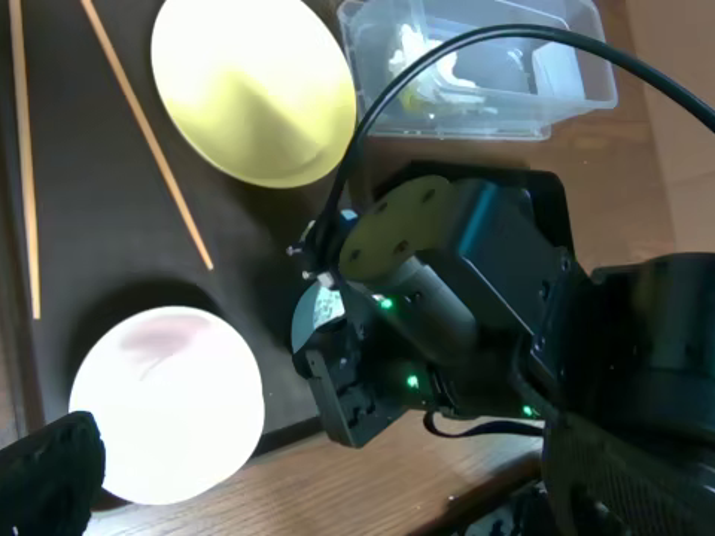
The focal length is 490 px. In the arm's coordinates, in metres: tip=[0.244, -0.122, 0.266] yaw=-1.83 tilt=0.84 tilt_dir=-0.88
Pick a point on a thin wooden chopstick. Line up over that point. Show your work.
Thin wooden chopstick: at (201, 247)
Going straight down, the gripper lands at: (100, 385)
Offset right in the picture: about 0.067 m
Offset up in the picture: about 0.102 m
Picture right, in the arm's axes = (cos(yaw), sin(yaw)) = (cos(-1.83), sin(-1.83)) = (-0.256, -0.967)
Picture up, in the arm's axes = (-sin(yaw), cos(yaw)) = (0.967, -0.256)
Move = offset right * picture right + offset up * picture up = 0.067 * (-0.256, -0.967) + 0.102 * (0.967, -0.256) = (0.081, -0.091) m
Target = tip + move = (0.244, -0.122) + (0.081, -0.091) = (0.325, -0.213) m
Distance to move = sqrt(0.081^2 + (-0.091)^2) = 0.122 m
Lined up before the move (within 0.02 m)? 0.122 >= 0.02, so no
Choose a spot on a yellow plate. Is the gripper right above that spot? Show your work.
Yellow plate: at (250, 69)
Going straight down, the gripper lands at: (100, 385)
Offset right in the picture: about 0.098 m
Offset up in the picture: about 0.262 m
Picture right, in the arm's axes = (cos(yaw), sin(yaw)) = (cos(-1.83), sin(-1.83)) = (-0.256, -0.967)
Picture up, in the arm's axes = (-sin(yaw), cos(yaw)) = (0.967, -0.256)
Move = offset right * picture right + offset up * picture up = 0.098 * (-0.256, -0.967) + 0.262 * (0.967, -0.256) = (0.228, -0.162) m
Target = tip + move = (0.244, -0.122) + (0.228, -0.162) = (0.472, -0.284) m
Distance to move = sqrt(0.228^2 + (-0.162)^2) = 0.280 m
Lined up (within 0.02 m)? 0.280 >= 0.02, so no
